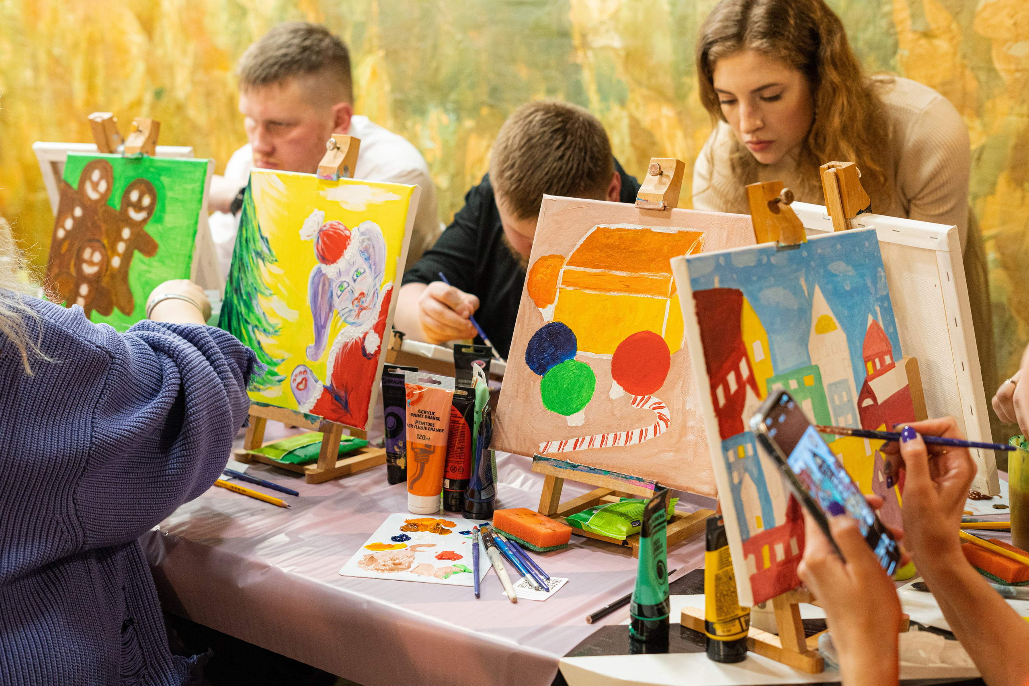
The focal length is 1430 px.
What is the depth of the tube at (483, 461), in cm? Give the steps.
Endpoints: (487, 403), (482, 519)
Actual span ≈ 13.6 cm
Apparent span = √((487 − 482)² + (519 − 403)²) = 116 px
Depth = focal length × actual span ÷ apparent span = 1430 × 13.6 ÷ 116 = 167.7 cm
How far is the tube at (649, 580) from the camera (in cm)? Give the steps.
Endpoints: (654, 495), (648, 653)
Actual span ≈ 15.0 cm
Apparent span = √((654 − 648)² + (653 − 495)²) = 158 px
Depth = focal length × actual span ÷ apparent span = 1430 × 15.0 ÷ 158 = 135.8 cm
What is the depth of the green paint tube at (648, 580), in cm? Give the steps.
Endpoints: (653, 496), (651, 653)
Actual span ≈ 14.8 cm
Apparent span = √((653 − 651)² + (653 − 496)²) = 157 px
Depth = focal length × actual span ÷ apparent span = 1430 × 14.8 ÷ 157 = 134.8 cm
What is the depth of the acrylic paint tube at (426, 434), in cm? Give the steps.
Endpoints: (427, 373), (427, 514)
Actual span ≈ 16.7 cm
Apparent span = 514 − 373 = 141 px
Depth = focal length × actual span ÷ apparent span = 1430 × 16.7 ÷ 141 = 169.4 cm
